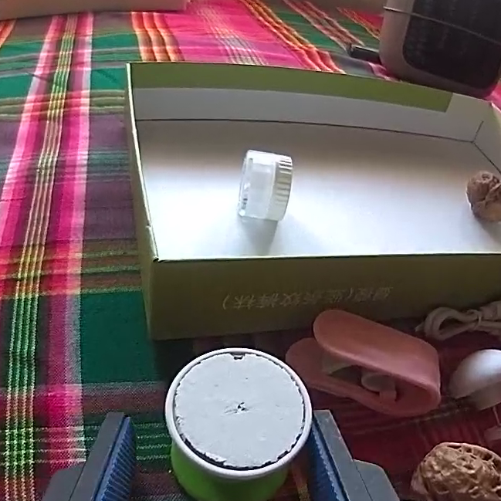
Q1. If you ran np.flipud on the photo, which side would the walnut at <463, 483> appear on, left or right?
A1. right

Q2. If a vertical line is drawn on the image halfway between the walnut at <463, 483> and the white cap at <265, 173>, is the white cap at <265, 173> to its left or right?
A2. left

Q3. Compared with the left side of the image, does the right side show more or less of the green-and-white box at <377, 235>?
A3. more

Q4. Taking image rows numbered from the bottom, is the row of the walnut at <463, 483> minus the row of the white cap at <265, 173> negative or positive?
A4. negative

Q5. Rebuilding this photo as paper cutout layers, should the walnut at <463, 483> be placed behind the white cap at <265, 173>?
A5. no

